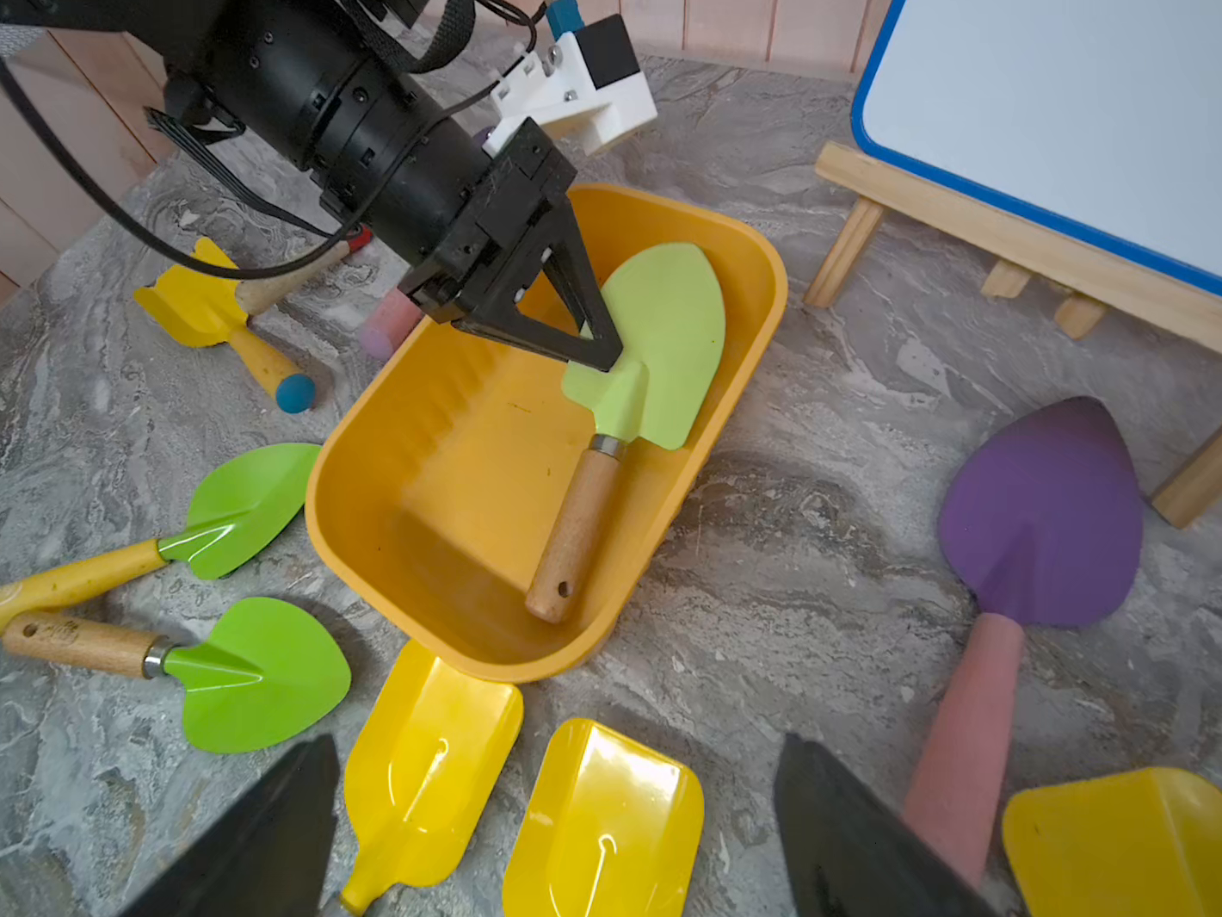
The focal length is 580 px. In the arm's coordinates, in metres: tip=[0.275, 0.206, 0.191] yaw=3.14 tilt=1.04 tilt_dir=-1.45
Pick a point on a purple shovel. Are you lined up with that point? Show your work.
Purple shovel: at (1044, 516)
Spot straight below the gripper: (646, 809)
Offset right in the image ≈ 0.186 m
Offset up in the image ≈ 0.106 m
Image right, in the arm's axes = (cos(yaw), sin(yaw)) = (cos(3.14), sin(3.14)) = (-1.000, 0.002)
Image up, in the arm's axes = (-sin(yaw), cos(yaw)) = (-0.002, -1.000)
Move = offset right × image right + offset up × image up = 0.186 × (-1.000, 0.002) + 0.106 × (-0.002, -1.000) = (-0.186, -0.106) m
New position = tip + move = (0.275, 0.206) + (-0.186, -0.106) = (0.089, 0.100) m
Distance to move = √((-0.186)² + (-0.106)²) = 0.214 m
Lined up (within 0.02 m)? 0.214 ≥ 0.02, so no
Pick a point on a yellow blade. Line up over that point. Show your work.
Yellow blade: at (441, 727)
Spot straight below the gripper: (646, 809)
Offset right in the image ≈ -0.092 m
Offset up in the image ≈ 0.031 m
Image right, in the arm's axes = (cos(yaw), sin(yaw)) = (cos(3.14), sin(3.14)) = (-1.000, 0.002)
Image up, in the arm's axes = (-sin(yaw), cos(yaw)) = (-0.002, -1.000)
Move = offset right × image right + offset up × image up = -0.092 × (-1.000, 0.002) + 0.031 × (-0.002, -1.000) = (0.092, -0.031) m
New position = tip + move = (0.275, 0.206) + (0.092, -0.031) = (0.367, 0.175) m
Distance to move = √(0.092² + (-0.031)²) = 0.097 m
Lined up before moving (within 0.02 m)? 0.097 ≥ 0.02, so no
